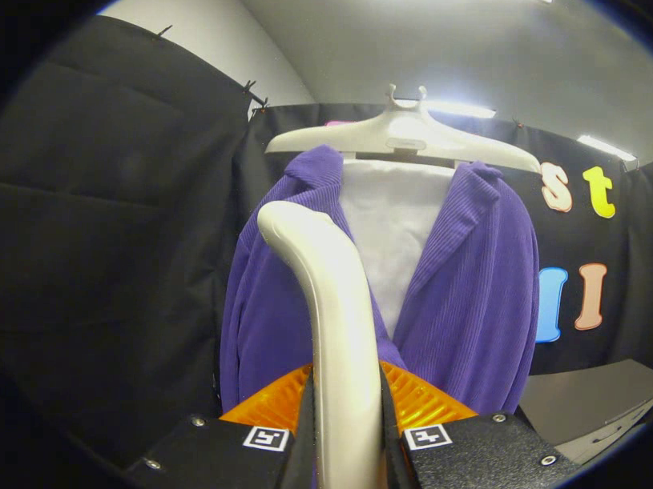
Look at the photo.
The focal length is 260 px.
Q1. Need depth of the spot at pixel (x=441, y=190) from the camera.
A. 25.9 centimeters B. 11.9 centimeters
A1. A

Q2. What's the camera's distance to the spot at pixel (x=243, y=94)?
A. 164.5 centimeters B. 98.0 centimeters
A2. B

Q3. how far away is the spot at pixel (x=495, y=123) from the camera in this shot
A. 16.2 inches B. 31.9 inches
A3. B

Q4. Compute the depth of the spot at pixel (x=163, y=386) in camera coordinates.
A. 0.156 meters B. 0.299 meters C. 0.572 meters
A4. C

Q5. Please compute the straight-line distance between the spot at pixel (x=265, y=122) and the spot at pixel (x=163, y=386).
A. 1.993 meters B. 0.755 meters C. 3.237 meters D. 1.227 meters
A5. D

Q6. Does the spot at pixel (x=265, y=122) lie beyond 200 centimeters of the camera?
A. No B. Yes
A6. A

